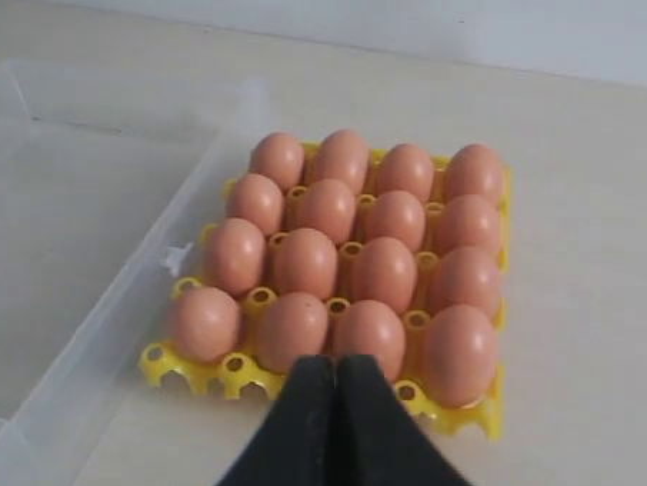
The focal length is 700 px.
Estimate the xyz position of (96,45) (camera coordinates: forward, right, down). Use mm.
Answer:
(756, -245, -214)

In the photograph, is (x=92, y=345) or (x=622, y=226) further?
(x=622, y=226)

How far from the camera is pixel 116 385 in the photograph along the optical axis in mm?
443

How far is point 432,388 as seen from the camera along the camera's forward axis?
39.5 cm

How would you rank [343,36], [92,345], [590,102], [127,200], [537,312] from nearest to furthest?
[92,345]
[537,312]
[127,200]
[590,102]
[343,36]

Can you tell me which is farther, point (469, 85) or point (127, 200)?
point (469, 85)

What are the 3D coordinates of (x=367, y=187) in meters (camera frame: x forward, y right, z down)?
(0.513, 0.032, -0.040)

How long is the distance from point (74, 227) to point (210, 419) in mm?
202

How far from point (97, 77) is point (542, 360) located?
0.435m

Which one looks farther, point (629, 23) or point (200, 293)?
point (629, 23)

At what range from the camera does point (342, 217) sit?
464 millimetres

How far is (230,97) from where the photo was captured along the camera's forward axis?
22.81 inches

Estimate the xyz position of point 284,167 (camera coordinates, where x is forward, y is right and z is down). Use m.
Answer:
(0.504, -0.028, -0.054)

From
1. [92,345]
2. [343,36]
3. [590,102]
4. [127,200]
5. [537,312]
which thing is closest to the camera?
[92,345]

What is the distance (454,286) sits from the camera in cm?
41.6

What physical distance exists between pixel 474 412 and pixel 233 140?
0.271 meters

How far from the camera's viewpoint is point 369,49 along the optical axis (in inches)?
29.18

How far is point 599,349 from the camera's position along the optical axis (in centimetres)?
46.0

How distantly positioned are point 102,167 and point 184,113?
8.5 cm

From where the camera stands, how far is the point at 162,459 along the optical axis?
0.414 metres

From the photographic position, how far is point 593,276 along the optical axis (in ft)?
1.651

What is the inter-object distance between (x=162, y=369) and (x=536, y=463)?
0.221 metres

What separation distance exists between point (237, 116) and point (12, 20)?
41.6cm
